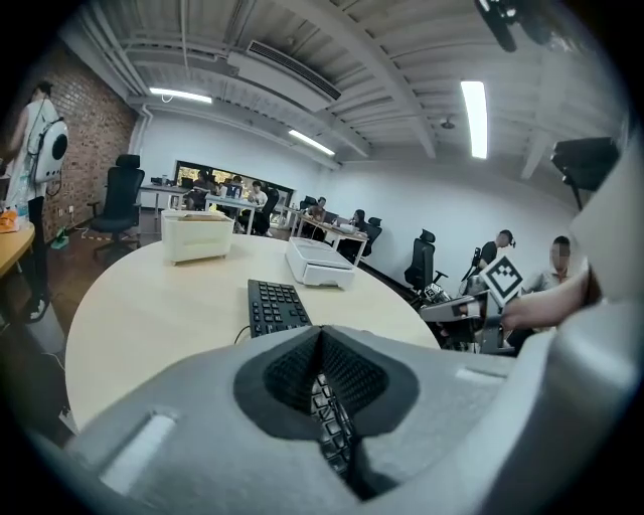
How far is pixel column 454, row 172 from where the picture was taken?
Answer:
82 in
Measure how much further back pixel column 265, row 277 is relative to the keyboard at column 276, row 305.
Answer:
5 in
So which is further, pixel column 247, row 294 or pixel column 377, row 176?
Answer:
pixel column 377, row 176
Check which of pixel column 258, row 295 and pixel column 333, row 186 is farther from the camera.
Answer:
pixel column 333, row 186
